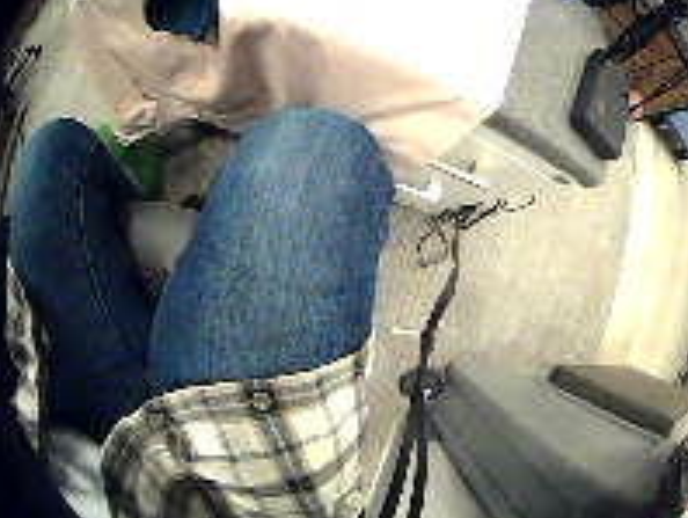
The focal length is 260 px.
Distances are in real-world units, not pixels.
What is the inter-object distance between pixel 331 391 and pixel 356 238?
11.2cm

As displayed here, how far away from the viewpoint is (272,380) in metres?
0.162

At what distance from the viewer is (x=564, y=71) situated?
0.542 ft

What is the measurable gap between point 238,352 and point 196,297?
4.6 centimetres

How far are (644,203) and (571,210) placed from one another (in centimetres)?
71.3

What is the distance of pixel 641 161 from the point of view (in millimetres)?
760

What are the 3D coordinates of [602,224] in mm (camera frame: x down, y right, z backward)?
(-155, 1109, -768)

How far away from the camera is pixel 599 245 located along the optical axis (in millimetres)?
773

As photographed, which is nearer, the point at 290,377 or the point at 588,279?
the point at 290,377

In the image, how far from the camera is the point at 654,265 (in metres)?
0.797

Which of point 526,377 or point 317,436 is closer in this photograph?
point 317,436

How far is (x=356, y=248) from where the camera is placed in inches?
7.68

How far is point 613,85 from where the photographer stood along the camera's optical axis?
145 millimetres

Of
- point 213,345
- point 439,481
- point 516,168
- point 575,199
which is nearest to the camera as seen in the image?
point 213,345

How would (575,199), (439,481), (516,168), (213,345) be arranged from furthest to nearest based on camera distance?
(575,199) → (439,481) → (516,168) → (213,345)

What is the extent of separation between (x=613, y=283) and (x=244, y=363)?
56.25 inches

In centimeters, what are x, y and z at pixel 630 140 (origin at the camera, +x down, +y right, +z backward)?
(-66.8, 147.4, -75.3)

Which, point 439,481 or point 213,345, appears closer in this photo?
point 213,345

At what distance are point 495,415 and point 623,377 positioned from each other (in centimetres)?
92.6

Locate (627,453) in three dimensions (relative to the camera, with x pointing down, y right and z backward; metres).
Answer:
(0.455, 0.560, -0.250)

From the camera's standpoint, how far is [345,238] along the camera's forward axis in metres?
0.189

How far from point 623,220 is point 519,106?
4.342ft

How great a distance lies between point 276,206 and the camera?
17.4 centimetres
